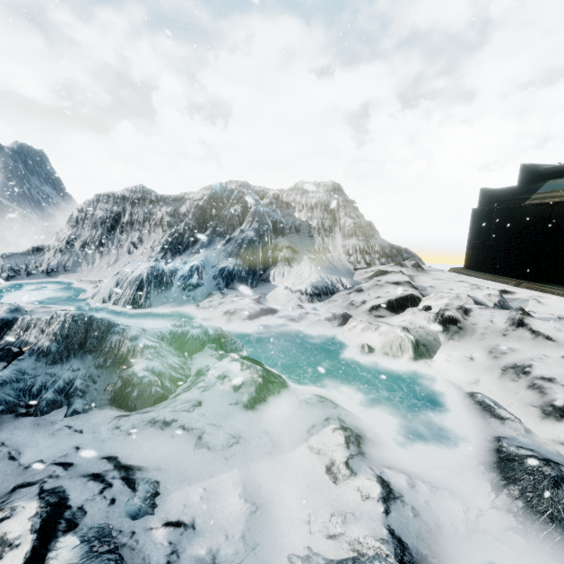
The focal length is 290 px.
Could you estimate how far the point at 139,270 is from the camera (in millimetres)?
10453

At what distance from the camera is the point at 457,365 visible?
5.76 metres

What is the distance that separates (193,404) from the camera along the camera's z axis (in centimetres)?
430

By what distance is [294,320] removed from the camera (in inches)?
338

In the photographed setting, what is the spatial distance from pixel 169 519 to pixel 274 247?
12.4 meters

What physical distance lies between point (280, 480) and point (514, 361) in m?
4.77

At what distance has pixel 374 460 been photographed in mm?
3499

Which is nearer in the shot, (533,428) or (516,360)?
(533,428)

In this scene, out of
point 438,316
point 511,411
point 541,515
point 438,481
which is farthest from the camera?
point 438,316

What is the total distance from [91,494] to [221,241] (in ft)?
41.2

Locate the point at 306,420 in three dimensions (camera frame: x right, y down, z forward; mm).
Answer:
(353, 2034, 4199)

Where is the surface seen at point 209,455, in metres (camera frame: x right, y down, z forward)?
(-0.88, 2.11, 3.49)

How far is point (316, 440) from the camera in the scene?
375 cm

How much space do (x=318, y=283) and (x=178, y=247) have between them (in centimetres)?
734

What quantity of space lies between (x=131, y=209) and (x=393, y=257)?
15.9m

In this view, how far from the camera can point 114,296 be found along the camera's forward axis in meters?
10.2

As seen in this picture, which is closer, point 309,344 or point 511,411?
point 511,411

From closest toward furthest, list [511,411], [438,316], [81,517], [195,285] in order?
[81,517] < [511,411] < [438,316] < [195,285]

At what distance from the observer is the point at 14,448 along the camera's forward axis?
3.42m

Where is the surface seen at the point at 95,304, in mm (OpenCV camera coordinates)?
(-6503, 777, 10028)

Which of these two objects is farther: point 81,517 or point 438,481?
point 438,481

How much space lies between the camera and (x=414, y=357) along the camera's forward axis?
6.14 meters

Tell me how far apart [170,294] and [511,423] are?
9.74m
